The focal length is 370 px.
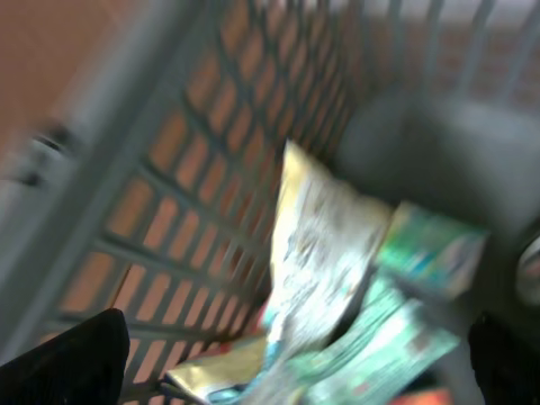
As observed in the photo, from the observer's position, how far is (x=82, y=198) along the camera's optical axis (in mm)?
149

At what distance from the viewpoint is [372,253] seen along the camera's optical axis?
0.292 metres

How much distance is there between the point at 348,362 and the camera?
267mm

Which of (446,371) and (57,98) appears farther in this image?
(57,98)

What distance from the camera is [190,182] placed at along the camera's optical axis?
0.199 m

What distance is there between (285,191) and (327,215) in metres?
0.036

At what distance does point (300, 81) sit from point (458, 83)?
0.530 ft

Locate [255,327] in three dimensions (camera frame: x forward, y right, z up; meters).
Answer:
(0.331, -0.012, -0.113)

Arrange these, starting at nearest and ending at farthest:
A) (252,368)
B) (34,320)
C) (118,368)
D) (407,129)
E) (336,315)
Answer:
(118,368), (34,320), (252,368), (336,315), (407,129)

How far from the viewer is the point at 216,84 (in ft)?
0.636

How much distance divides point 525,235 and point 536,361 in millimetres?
286

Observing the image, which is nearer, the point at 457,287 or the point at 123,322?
the point at 123,322

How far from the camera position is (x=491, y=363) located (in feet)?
0.255

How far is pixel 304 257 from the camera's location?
243mm

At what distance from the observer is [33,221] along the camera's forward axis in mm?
137

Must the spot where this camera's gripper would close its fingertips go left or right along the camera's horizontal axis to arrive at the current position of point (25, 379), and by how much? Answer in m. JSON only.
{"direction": "left", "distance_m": 0.050}

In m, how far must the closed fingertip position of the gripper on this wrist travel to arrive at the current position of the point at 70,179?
0.103

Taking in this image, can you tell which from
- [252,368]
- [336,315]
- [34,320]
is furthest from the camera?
[336,315]

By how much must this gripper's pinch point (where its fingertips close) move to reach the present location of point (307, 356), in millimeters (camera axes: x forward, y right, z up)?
(176, 23, -81)

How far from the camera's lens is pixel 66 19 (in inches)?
12.00

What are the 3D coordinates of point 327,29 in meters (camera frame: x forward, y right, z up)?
(0.279, 0.045, 0.134)

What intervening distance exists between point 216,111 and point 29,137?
0.294 feet

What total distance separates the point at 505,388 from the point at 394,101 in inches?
13.36

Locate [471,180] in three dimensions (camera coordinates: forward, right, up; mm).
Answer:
(325, 187, 20)

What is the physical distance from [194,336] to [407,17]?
0.954 feet

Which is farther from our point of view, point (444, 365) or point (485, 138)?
point (485, 138)

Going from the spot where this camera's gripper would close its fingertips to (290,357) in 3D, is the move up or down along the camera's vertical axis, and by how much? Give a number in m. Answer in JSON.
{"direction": "down", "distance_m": 0.078}
